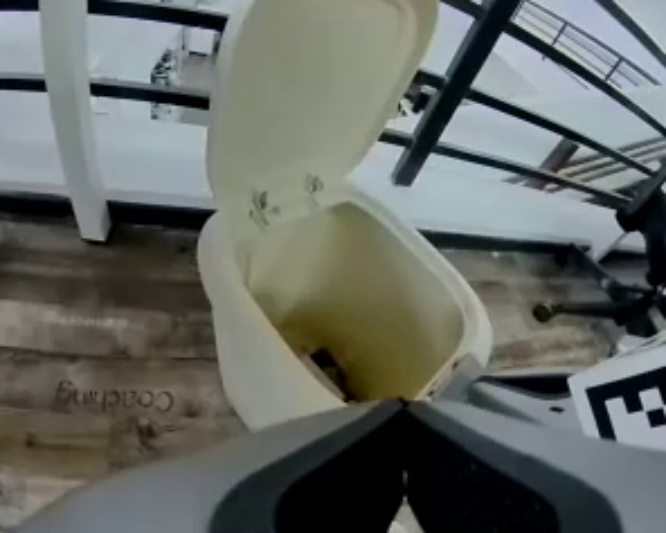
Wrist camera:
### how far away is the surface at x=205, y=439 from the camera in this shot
roughly 55.3 centimeters

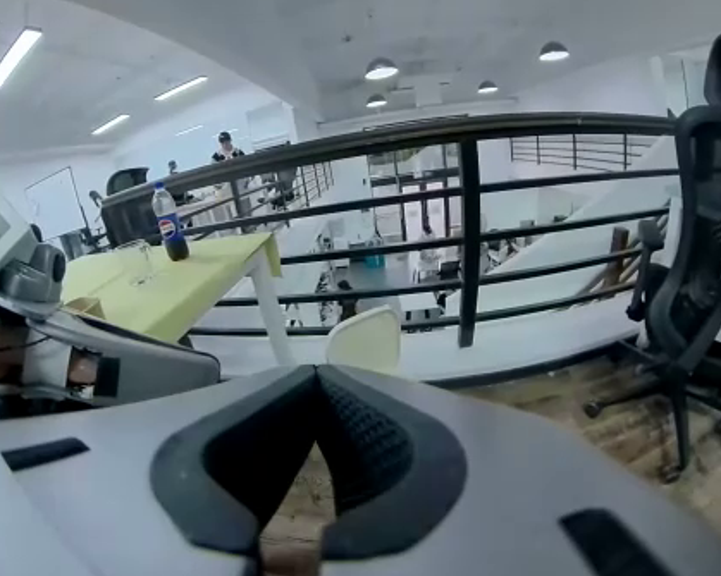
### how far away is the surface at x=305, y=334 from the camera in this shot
roughly 115.9 centimeters

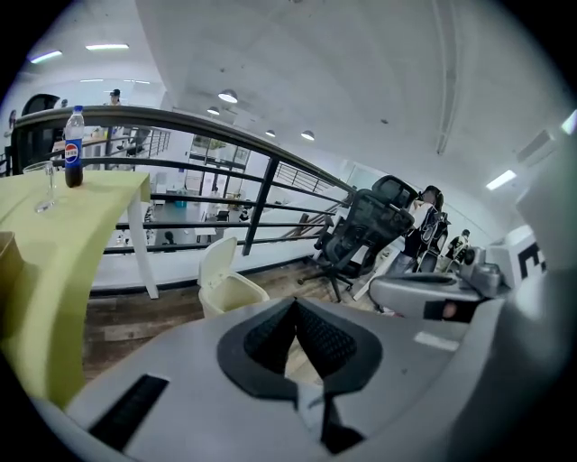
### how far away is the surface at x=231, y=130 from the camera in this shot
roughly 58.6 centimeters

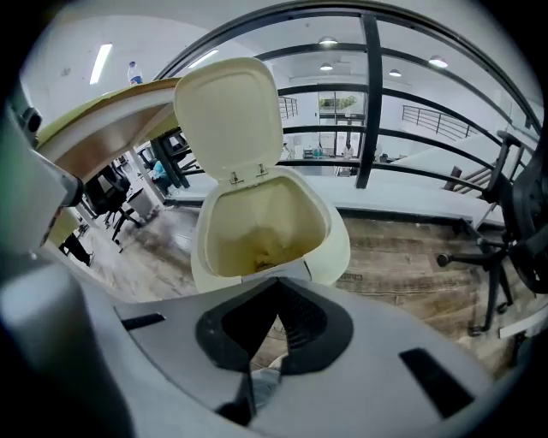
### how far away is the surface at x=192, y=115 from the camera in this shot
roughly 17.2 centimeters

